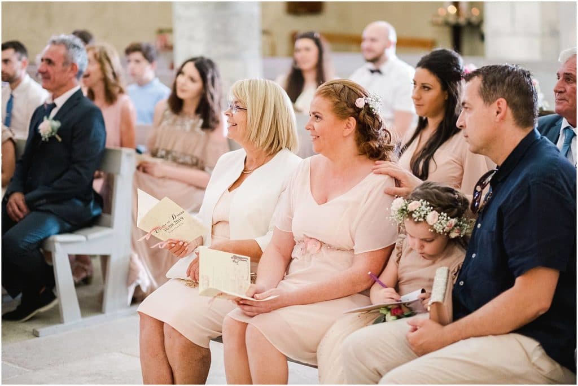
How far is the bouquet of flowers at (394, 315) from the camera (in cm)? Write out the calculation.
Edges: (373, 321), (415, 313)
Physical size ≈ 14.5 cm
Size in the image = √((415 − 373)² + (321 − 313)²) = 43 px
Focal length ≈ 780 px
Depth = focal length × physical size / size in the image = 780 × 14.5 / 43 = 263.0 cm
